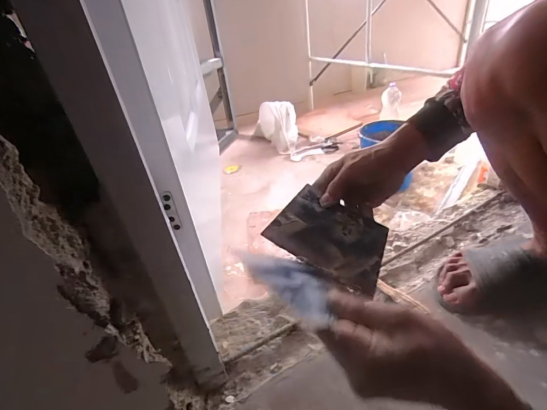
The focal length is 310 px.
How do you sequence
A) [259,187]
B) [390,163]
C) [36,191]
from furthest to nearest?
1. [259,187]
2. [390,163]
3. [36,191]

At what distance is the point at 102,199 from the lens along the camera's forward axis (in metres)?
0.279

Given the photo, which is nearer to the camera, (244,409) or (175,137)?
(244,409)

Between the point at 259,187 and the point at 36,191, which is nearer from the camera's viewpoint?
the point at 36,191

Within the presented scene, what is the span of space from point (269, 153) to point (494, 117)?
152.1 cm

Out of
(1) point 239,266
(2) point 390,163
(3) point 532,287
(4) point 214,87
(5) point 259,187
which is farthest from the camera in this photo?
(4) point 214,87

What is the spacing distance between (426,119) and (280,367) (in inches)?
16.41

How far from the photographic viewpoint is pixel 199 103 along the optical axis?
5.711ft

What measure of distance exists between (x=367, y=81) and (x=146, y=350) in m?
2.796

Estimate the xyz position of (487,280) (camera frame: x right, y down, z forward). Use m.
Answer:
(0.345, 0.121, 0.490)

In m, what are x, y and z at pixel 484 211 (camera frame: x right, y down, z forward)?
(0.498, 0.015, 0.713)

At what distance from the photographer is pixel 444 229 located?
2.249 ft

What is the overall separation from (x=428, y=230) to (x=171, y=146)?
1429 millimetres

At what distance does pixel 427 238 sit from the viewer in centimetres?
67.6

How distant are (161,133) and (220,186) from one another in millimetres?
1175

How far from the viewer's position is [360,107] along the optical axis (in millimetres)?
2212

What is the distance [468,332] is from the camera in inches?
18.99

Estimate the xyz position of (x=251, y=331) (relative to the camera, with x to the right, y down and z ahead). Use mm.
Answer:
(-38, 220, 543)

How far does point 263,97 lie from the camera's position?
8.490 feet

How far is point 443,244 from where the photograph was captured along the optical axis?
65.4 cm

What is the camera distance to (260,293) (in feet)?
3.227

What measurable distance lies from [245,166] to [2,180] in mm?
1506

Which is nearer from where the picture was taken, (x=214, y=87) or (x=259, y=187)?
(x=259, y=187)
